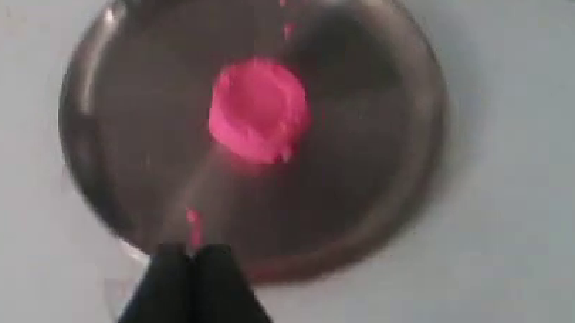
Question: Looking at the pink dough seen at [260, 109], how wide is it in cm? No need to be exact. Reply in plain English.
Answer: Looks like 7 cm.

